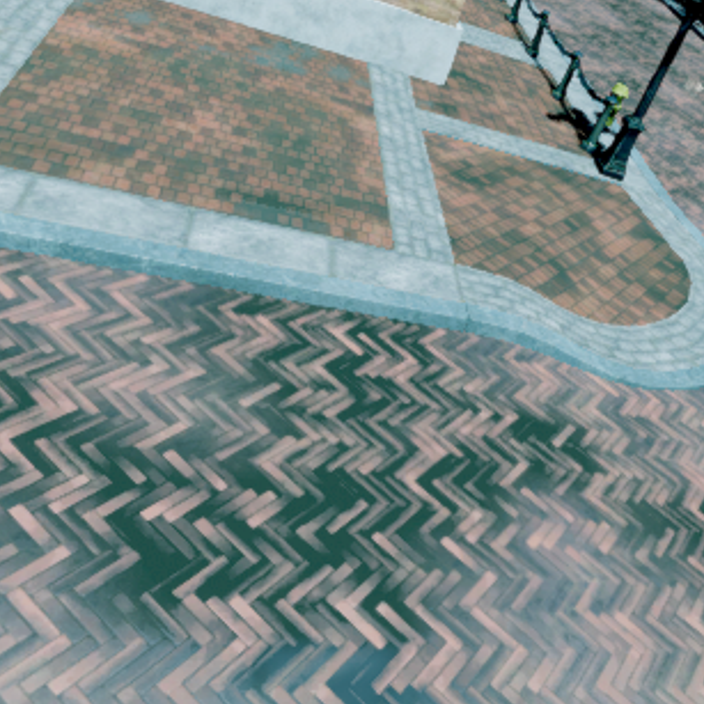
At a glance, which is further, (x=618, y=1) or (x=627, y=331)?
(x=618, y=1)

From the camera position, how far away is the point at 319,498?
4994 millimetres

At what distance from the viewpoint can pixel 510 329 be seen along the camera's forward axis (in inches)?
266

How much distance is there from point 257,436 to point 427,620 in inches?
66.8

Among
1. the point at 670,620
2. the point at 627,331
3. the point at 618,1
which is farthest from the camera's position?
the point at 618,1

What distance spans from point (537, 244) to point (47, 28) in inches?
235

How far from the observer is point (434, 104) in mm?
10492

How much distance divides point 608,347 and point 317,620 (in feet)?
13.9

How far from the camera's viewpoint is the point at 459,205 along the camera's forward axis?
329 inches

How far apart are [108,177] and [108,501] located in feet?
11.1

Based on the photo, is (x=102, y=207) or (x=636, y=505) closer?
(x=636, y=505)

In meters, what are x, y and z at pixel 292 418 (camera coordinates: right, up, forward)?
(-0.39, -0.47, 5.47)

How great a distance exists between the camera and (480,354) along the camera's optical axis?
21.6 feet

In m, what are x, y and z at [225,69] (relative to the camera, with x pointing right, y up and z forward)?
(-1.48, 3.48, 9.30)

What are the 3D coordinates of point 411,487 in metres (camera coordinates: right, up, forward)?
(0.45, -0.95, 5.25)

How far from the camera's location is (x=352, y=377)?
234 inches

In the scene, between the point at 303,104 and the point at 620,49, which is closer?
the point at 303,104

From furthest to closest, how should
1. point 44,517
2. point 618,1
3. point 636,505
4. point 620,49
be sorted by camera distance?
point 618,1
point 620,49
point 636,505
point 44,517

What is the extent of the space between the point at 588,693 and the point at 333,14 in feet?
30.8

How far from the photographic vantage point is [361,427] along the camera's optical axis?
219 inches

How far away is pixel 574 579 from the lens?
4976 millimetres

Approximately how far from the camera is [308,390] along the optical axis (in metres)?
5.71

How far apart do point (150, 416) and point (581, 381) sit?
3.78 metres
